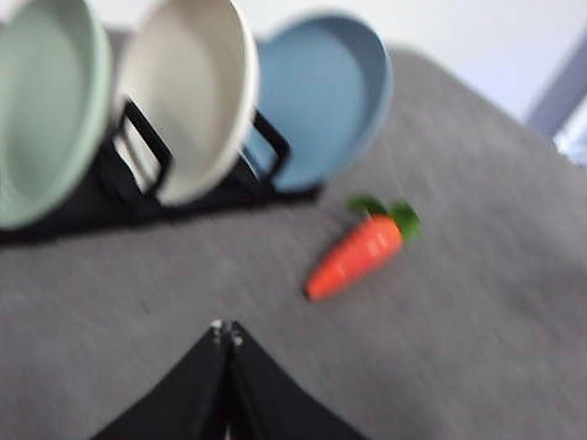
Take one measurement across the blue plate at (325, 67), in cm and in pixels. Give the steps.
Physical span ~ 14.6 cm
Opposite edges: (262, 113), (391, 85)
Apparent span = sqrt((391 - 262)**2 + (113 - 85)**2) = 132 px
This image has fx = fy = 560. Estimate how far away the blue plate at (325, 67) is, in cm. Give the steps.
Distance from the camera = focal length * physical span / apparent span = 560 * 14.6 / 132 = 61.9 cm
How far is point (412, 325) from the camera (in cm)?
53.5
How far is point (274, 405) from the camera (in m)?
0.09
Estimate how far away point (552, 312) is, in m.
0.61
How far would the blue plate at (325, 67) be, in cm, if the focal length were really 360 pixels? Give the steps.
Distance from the camera = focal length * physical span / apparent span = 360 * 14.6 / 132 = 39.8 cm
